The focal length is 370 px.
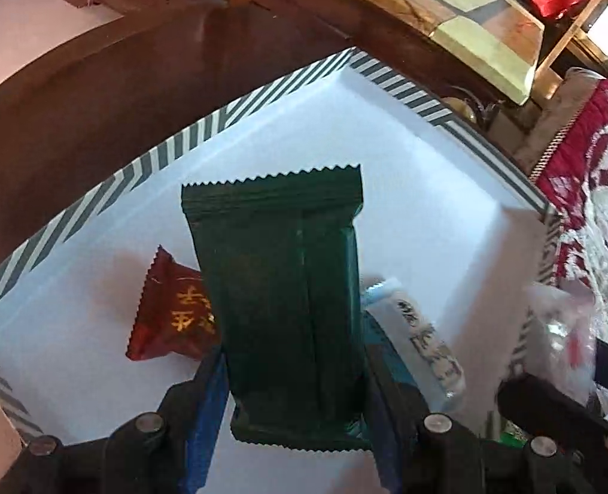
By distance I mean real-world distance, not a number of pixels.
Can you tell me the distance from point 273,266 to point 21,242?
6.60 inches

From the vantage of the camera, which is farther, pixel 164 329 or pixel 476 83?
pixel 476 83

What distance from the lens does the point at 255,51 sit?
30.1cm

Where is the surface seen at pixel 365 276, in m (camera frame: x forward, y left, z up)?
(0.208, -0.035, -0.017)

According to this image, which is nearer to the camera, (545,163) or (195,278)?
(195,278)

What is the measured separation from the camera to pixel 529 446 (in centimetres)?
6.3

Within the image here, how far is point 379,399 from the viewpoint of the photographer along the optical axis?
3.44 inches

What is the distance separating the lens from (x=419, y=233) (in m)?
0.23

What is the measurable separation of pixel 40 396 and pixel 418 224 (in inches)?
9.44

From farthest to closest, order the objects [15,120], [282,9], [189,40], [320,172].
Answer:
[282,9] → [189,40] → [15,120] → [320,172]

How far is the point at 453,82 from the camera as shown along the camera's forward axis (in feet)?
1.64

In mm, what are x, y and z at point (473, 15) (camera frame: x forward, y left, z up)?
(537, -320, 436)

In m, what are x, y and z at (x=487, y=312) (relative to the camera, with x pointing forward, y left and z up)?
(0.218, -0.121, -0.042)

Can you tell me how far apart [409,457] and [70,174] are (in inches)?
9.01

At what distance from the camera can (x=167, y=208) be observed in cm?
19.3

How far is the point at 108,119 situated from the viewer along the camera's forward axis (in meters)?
0.22

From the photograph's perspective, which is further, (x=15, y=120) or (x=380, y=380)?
(x=15, y=120)

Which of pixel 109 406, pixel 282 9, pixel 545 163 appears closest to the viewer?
pixel 109 406

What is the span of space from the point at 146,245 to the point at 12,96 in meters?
0.19

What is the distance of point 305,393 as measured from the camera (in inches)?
4.05

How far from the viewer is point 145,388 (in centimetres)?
14.4

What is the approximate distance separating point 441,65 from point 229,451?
1.840 ft

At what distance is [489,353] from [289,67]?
0.28 metres
